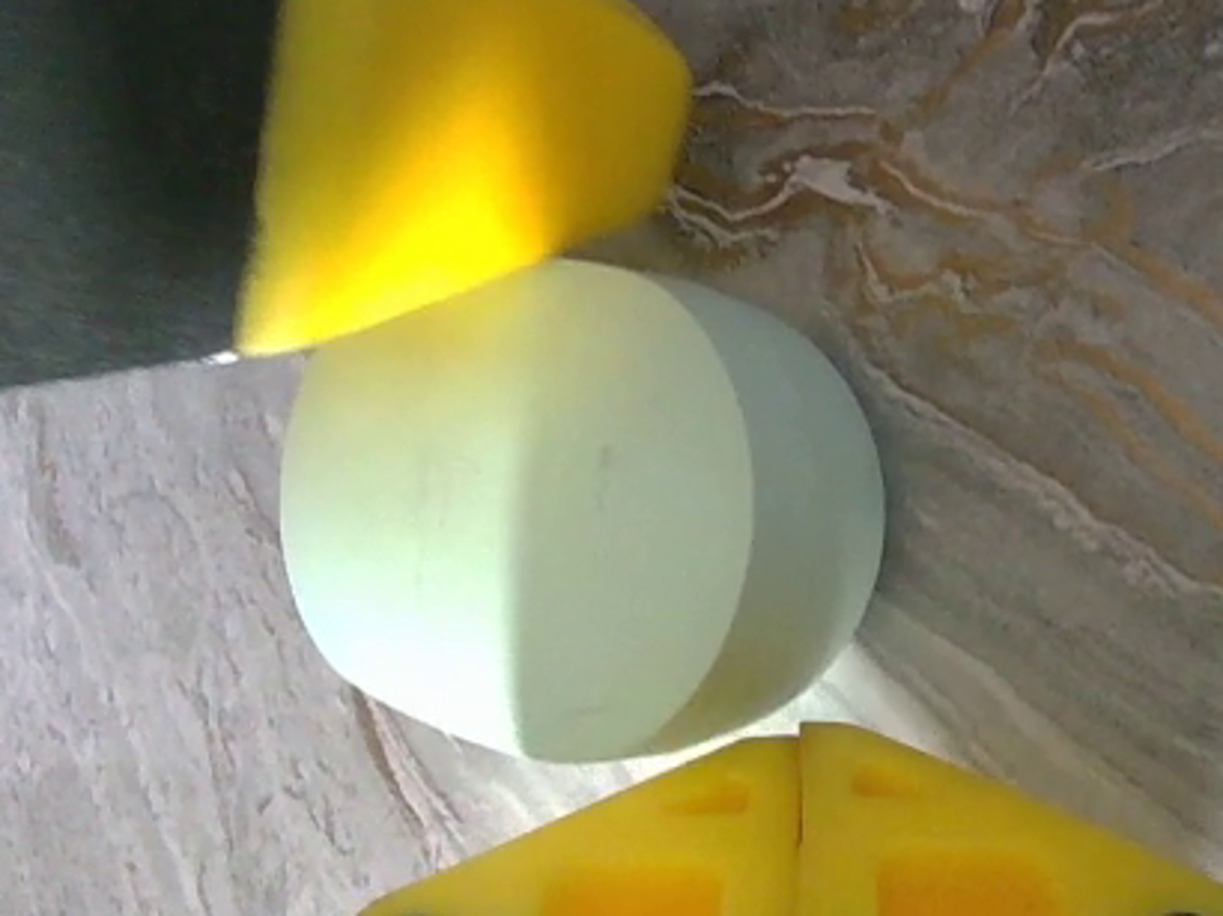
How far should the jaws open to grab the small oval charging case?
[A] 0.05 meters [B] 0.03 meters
A
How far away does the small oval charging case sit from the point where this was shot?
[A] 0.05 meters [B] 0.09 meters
B
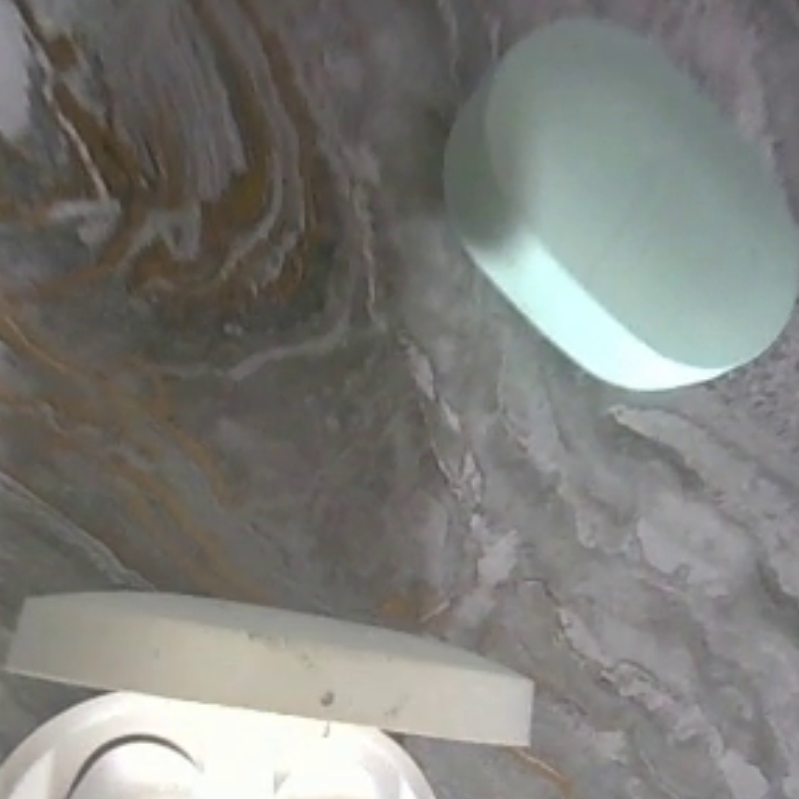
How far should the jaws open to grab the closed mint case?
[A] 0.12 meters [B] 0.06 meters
B
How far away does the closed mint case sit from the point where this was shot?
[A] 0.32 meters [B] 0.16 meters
B
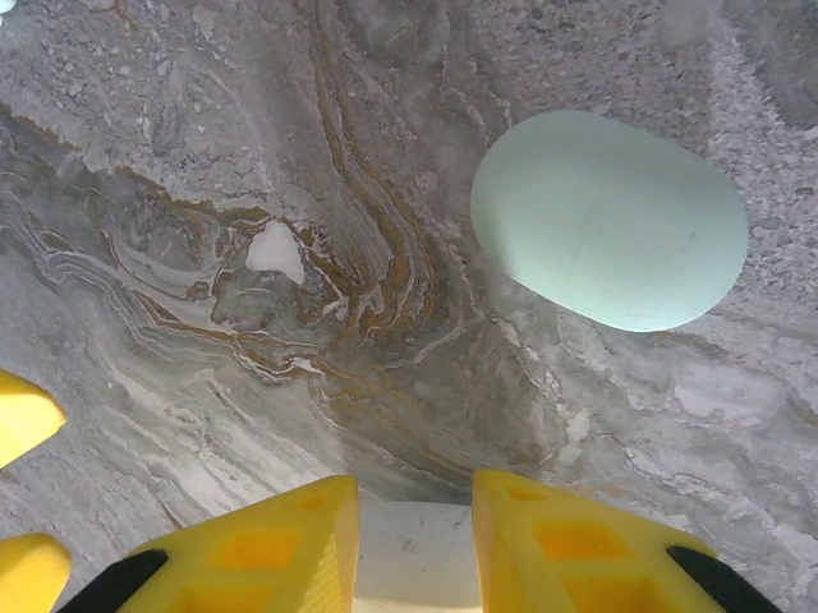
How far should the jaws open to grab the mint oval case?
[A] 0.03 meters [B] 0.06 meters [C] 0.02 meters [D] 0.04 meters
D
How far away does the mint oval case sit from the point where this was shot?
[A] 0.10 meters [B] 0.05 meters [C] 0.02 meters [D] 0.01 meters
A
